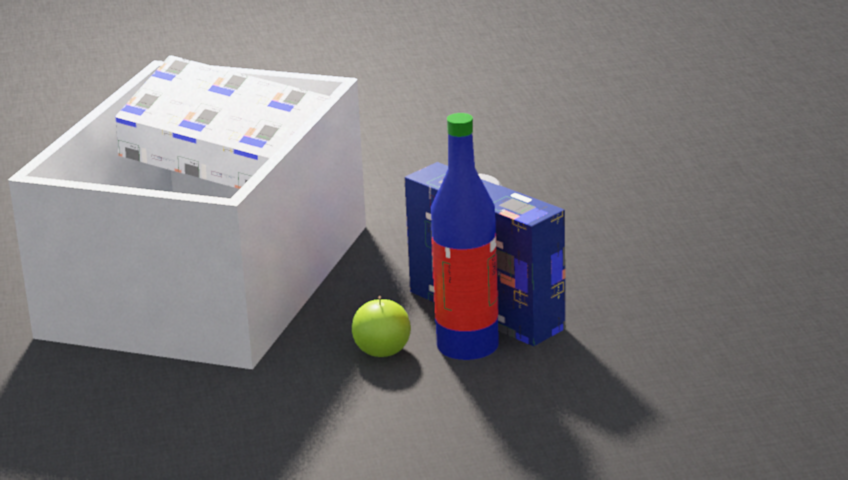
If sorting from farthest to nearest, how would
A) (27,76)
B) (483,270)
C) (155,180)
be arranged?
(27,76) > (155,180) > (483,270)

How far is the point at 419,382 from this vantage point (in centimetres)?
222.1

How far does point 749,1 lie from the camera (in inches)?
131.86

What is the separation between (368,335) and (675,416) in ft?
1.247

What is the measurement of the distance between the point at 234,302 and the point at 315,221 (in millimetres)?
225

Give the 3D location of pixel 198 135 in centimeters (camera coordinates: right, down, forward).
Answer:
(-28.5, -13.2, 236.9)

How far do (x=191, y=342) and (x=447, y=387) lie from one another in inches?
12.66

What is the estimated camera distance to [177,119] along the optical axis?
7.855 ft

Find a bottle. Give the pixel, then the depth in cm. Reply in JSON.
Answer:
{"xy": [464, 252], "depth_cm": 219.8}

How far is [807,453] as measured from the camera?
205.3 centimetres

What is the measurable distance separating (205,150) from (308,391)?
0.361m

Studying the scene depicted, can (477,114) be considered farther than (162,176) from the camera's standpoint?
Yes

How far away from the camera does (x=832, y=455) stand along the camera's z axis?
2.047m

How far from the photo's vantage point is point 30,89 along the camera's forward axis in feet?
10.206

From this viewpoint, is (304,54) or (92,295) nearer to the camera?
(92,295)

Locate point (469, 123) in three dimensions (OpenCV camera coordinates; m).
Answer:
(0.052, -0.134, 2.154)

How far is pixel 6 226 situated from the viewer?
264.7 centimetres

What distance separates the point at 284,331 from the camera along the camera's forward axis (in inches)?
92.29
